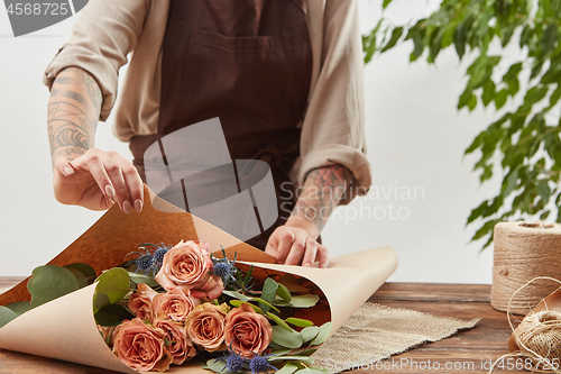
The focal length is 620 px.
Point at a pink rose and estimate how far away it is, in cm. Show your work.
Location: (190, 271)
Edge pixels: (164, 255), (221, 290)
Span in the image = √((221 - 164)² + (290 - 255)²) = 67 px
Physical span ≈ 7.3 cm
Depth = focal length · physical span / span in the image = 620 · 7.3 / 67 = 67.6 cm
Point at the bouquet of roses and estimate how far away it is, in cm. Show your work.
Location: (204, 315)
Edge pixels: (94, 299), (330, 330)
Span in the image = √((330 - 94)² + (330 - 299)²) = 238 px
Physical span ≈ 25.4 cm
Depth = focal length · physical span / span in the image = 620 · 25.4 / 238 = 66.2 cm
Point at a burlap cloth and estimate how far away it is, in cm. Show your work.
Location: (383, 335)
Edge pixels: (314, 353), (478, 319)
Span in the image = √((478 - 314)² + (353 - 319)²) = 167 px
Physical span ≈ 21.2 cm
Depth = focal length · physical span / span in the image = 620 · 21.2 / 167 = 78.7 cm
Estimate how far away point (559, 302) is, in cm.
74.8
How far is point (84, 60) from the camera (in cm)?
97.9
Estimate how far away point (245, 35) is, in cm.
116.8
